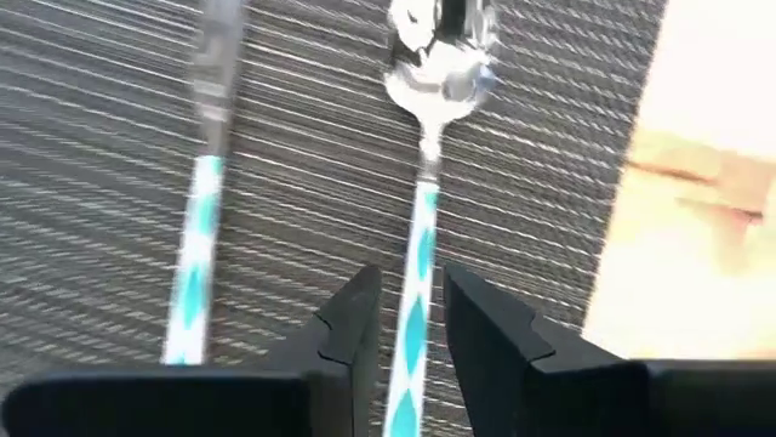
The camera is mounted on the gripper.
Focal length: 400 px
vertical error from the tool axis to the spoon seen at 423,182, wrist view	Up 13 millimeters.
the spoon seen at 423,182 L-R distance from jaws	Right 5 millimeters.
